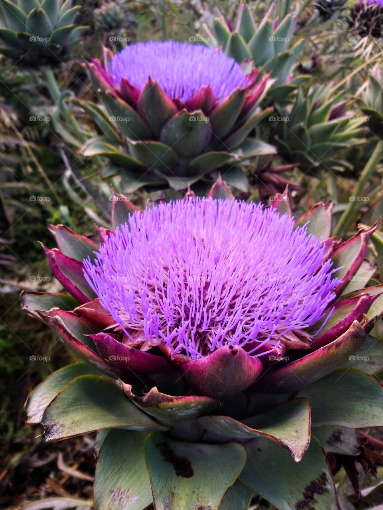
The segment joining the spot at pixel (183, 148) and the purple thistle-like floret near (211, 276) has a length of 9.5 cm.
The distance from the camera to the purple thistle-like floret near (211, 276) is 24.0 cm.
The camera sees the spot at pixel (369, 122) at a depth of 32.0 cm.
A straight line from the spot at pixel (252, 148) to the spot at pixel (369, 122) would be 6.3 cm long.
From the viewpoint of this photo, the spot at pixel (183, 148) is 31.0 cm away.
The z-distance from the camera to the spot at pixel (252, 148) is 32.7 cm.
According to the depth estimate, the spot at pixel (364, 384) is 22.9 cm from the camera.
